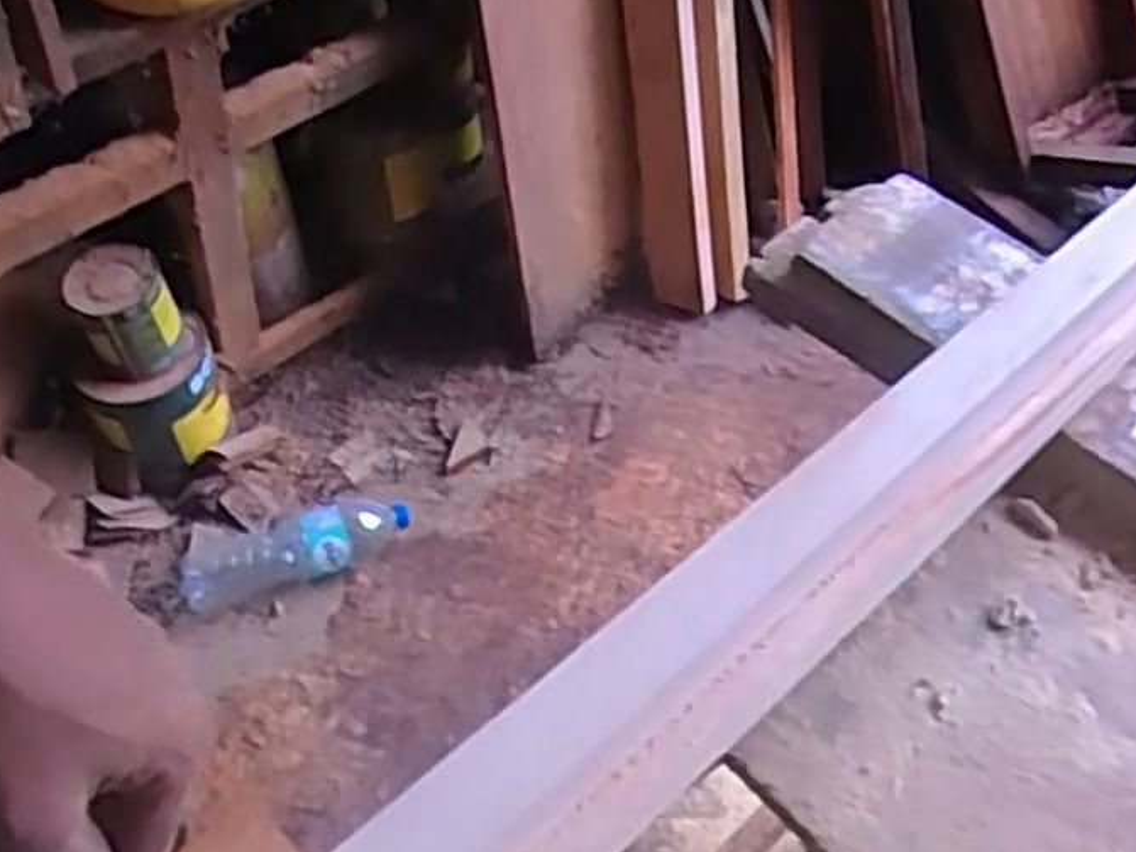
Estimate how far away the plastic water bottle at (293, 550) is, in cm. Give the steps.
Endpoints: (177, 582), (409, 507)
True span ~ 30.1 cm
Apparent span = sqrt((409 - 177)**2 + (582 - 507)**2) = 244 px
Focal length ~ 1200 px
Distance from the camera = focal length * true span / apparent span = 1200 * 30.1 / 244 = 148.0 cm
